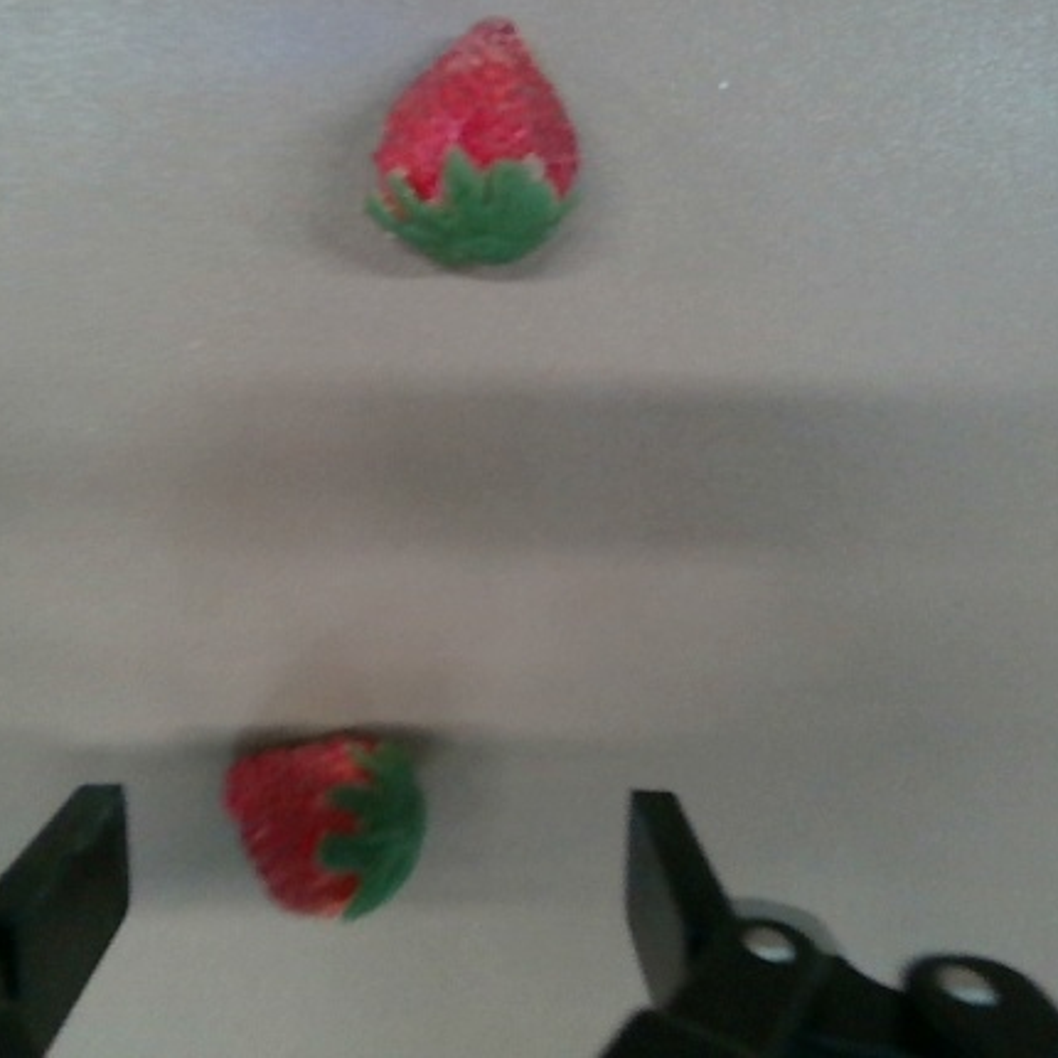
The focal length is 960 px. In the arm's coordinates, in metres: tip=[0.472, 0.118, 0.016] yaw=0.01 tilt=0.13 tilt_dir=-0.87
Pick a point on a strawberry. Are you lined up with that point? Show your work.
Strawberry: at (478, 153)
Spot straight below the gripper: (385, 807)
Offset right in the image ≈ 0.014 m
Offset up in the image ≈ 0.108 m
Image right, in the arm's axes = (cos(yaw), sin(yaw)) = (cos(0.01), sin(0.01)) = (1.000, 0.010)
Image up, in the arm's axes = (-sin(yaw), cos(yaw)) = (-0.010, 1.000)
Move = offset right × image right + offset up × image up = 0.014 × (1.000, 0.010) + 0.108 × (-0.010, 1.000) = (0.013, 0.108) m
New position = tip + move = (0.472, 0.118) + (0.013, 0.108) = (0.485, 0.226) m
Length of the move = √(0.013² + 0.108²) = 0.109 m
Lined up (within 0.02 m)? 0.109 ≥ 0.02, so no
